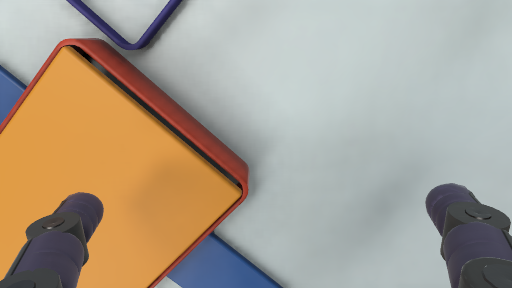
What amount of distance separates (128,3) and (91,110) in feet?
0.216

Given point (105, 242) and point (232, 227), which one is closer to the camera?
point (105, 242)

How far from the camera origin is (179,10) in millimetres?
188

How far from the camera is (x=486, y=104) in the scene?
0.202 meters

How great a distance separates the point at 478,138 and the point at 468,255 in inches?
5.95

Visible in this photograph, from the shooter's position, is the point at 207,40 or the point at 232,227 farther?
the point at 232,227

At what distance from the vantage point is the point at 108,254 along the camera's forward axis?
0.655 feet

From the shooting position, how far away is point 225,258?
0.765ft

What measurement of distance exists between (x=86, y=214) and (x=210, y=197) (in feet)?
0.243

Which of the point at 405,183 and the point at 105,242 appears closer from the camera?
the point at 105,242

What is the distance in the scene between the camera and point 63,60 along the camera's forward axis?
0.164 metres

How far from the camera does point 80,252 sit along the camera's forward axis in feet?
0.346

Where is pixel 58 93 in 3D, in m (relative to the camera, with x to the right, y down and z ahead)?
(-0.102, -0.026, 0.169)

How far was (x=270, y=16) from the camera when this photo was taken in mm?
188

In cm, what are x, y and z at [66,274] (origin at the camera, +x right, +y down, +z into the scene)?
(-5.3, 3.7, 9.2)

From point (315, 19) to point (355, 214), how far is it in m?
0.131

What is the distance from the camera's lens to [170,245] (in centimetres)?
19.7

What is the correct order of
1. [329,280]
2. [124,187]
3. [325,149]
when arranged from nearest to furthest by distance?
[124,187] < [325,149] < [329,280]

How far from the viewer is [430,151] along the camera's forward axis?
212mm

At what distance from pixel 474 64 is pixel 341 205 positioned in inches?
4.66

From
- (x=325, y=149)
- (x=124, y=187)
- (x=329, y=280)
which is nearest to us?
(x=124, y=187)

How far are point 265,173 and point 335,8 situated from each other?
0.358 ft

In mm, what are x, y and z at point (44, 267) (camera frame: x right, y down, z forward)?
(-57, 33, 89)
